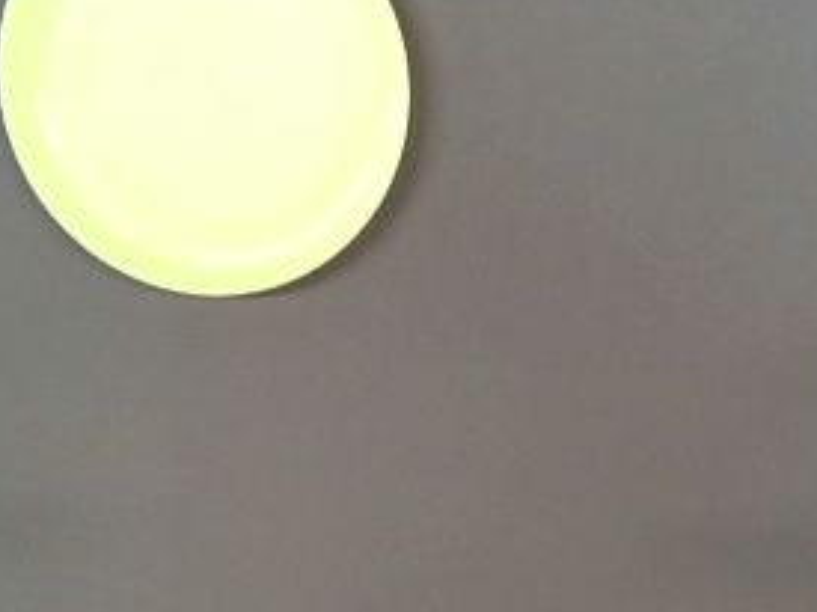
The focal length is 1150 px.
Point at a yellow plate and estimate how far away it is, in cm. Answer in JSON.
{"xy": [200, 37], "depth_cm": 52.0}
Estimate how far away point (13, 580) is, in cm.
61.2
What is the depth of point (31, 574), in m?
0.611
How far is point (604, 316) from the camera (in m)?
0.562
